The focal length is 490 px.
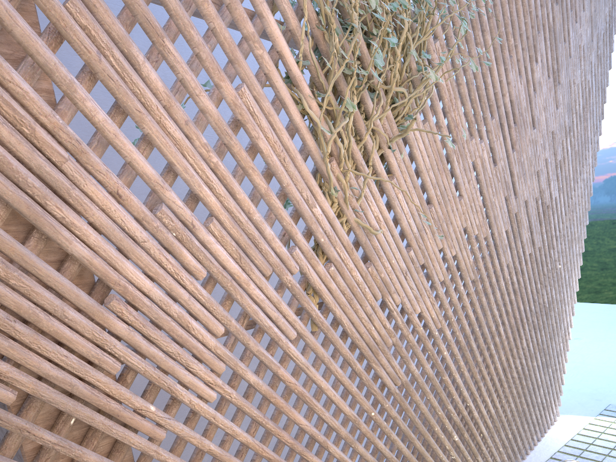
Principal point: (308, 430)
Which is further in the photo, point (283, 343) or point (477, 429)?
point (477, 429)

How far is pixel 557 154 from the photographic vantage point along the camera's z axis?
10.6ft

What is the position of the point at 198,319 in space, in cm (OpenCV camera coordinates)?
(-28, -28, 125)

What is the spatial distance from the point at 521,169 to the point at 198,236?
2.37 meters

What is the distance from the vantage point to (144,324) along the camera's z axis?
1.11 meters

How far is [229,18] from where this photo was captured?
3.94 ft

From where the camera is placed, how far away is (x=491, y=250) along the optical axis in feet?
8.83

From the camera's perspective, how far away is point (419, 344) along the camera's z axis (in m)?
2.36

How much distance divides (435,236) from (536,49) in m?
1.43

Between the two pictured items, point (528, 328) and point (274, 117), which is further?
point (528, 328)

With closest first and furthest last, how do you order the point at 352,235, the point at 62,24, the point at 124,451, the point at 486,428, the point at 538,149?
the point at 62,24, the point at 124,451, the point at 538,149, the point at 486,428, the point at 352,235

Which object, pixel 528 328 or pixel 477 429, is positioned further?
pixel 528 328

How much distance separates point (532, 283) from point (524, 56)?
1318 millimetres

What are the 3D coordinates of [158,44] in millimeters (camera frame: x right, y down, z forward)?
(-309, -798, 1024)

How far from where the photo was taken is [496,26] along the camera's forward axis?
2.18m

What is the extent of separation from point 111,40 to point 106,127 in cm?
16

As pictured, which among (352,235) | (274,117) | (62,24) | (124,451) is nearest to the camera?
(62,24)

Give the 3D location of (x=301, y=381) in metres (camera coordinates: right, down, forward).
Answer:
(-0.05, -0.36, 3.68)

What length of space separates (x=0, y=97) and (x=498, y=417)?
133 inches

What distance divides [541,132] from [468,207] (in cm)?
112

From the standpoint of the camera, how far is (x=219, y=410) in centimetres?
144

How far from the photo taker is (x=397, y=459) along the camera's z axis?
2281mm

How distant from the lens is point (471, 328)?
2818mm
